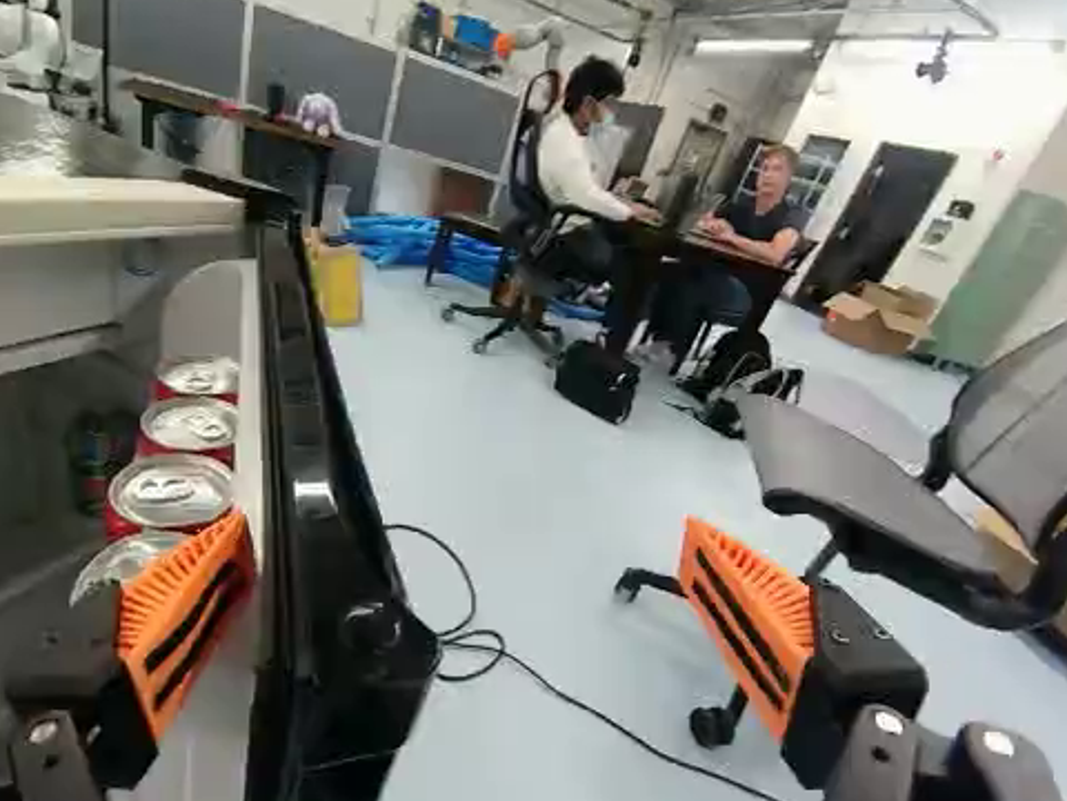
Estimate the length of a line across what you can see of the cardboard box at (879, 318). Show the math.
Real size ≈ 105.0 cm
Endpoints: (825, 308), (925, 327)
Size in the image = sqrt((925 - 825)^2 + (327 - 308)^2) = 102 px
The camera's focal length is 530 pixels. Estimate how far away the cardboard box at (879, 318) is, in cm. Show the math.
Depth = focal length * real size / size in the image = 530 * 105.0 / 102 = 545.6 cm
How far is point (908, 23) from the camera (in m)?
5.55
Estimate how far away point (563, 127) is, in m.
2.22
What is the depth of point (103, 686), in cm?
10.7
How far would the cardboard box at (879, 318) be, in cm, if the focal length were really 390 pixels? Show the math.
Depth = focal length * real size / size in the image = 390 * 105.0 / 102 = 401.5 cm
